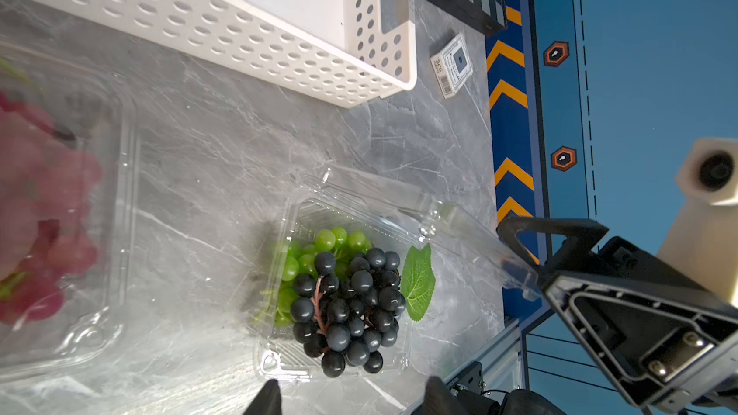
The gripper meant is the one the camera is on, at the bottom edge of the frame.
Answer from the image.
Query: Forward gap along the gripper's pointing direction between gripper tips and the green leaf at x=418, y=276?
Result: 18.7 cm
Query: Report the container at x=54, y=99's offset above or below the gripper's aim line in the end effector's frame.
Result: up by 7.3 cm
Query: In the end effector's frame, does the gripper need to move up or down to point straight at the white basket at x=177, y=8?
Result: up
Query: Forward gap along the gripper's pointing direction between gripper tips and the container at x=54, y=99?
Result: 12.1 cm
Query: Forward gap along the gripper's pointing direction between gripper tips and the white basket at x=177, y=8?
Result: 14.3 cm
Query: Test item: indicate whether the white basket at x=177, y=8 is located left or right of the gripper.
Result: left
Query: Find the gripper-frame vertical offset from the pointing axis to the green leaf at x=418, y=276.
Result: down by 9.1 cm
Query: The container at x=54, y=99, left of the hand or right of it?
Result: left
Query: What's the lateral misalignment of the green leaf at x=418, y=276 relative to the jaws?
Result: right by 6.5 cm
